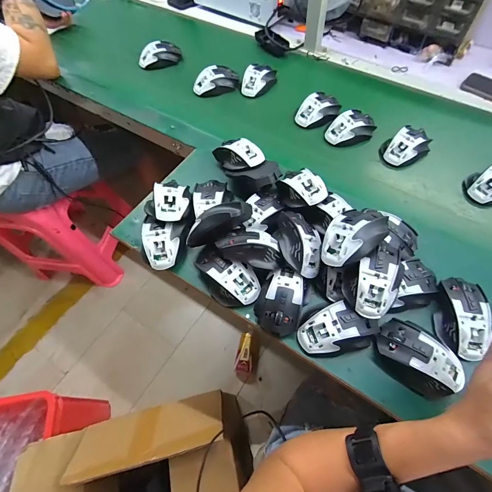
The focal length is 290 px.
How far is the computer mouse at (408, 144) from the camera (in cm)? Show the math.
Edges: (385, 164), (425, 131)
Real span ≈ 10.9 cm
Span in the image = √((425 - 385)² + (164 - 131)²) = 52 px
Distance = focal length × real span / span in the image = 290 × 10.9 / 52 = 60.8 cm
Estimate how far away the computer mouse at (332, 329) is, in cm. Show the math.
Edges: (300, 346), (377, 321)
Real span ≈ 11.6 cm
Span in the image = √((377 - 300)² + (346 - 321)²) = 81 px
Distance = focal length × real span / span in the image = 290 × 11.6 / 81 = 41.5 cm
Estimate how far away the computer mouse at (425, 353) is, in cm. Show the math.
Edges: (378, 332), (461, 389)
Real span ≈ 13.7 cm
Span in the image = √((461 - 378)² + (389 - 332)²) = 101 px
Distance = focal length × real span / span in the image = 290 × 13.7 / 101 = 39.3 cm
